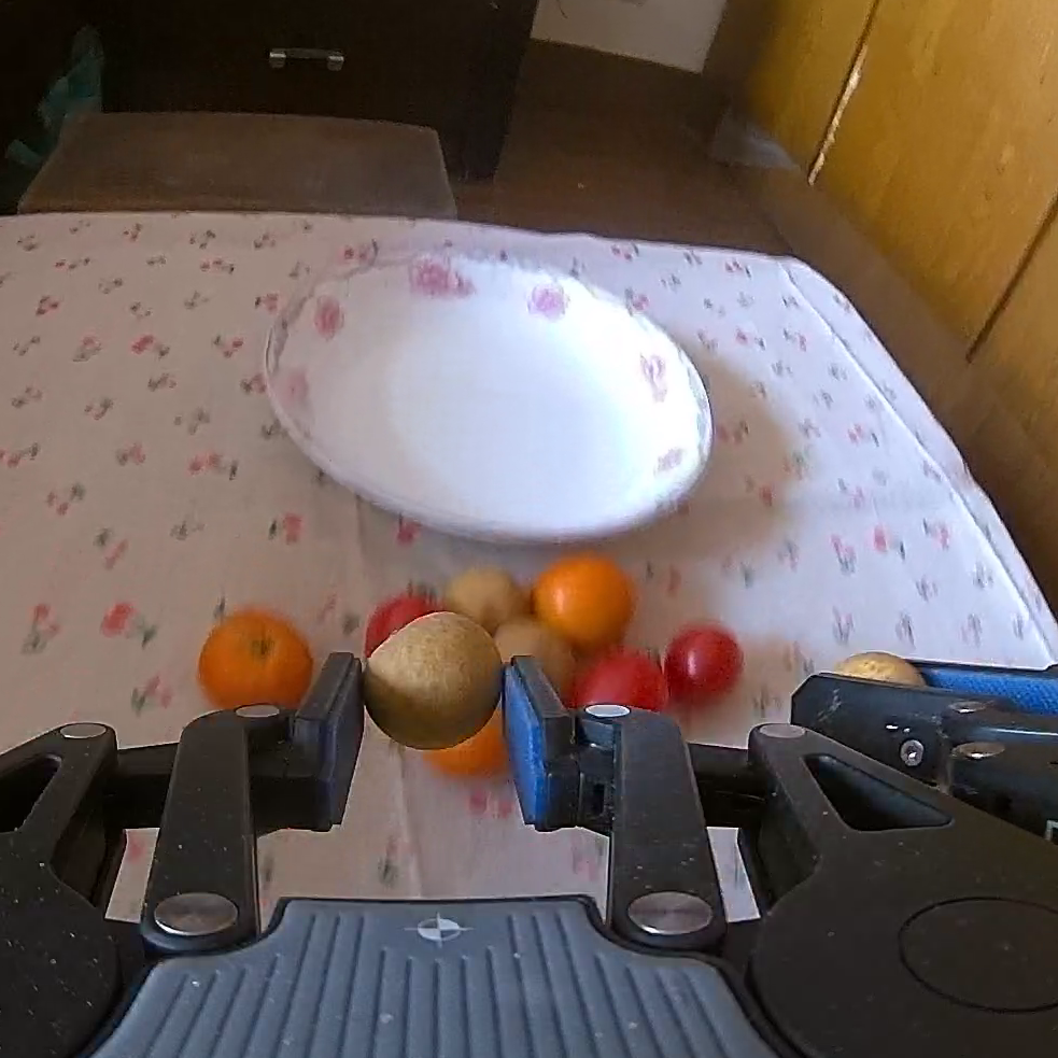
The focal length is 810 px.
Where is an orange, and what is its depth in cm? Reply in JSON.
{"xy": [587, 600], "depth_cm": 25.9}
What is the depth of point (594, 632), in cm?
25.8
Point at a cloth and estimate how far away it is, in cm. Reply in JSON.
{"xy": [0, 522], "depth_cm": 26.6}
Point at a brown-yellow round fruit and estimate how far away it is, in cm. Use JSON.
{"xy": [431, 682], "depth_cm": 14.1}
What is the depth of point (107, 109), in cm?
88.7
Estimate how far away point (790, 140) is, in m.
1.095
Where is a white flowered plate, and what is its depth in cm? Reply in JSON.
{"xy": [479, 396], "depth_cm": 35.5}
